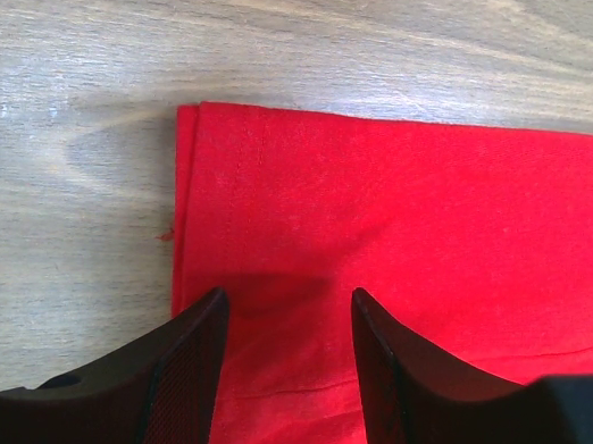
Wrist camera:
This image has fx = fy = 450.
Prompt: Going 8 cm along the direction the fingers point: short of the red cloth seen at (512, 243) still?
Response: no

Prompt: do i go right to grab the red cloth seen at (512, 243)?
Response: yes

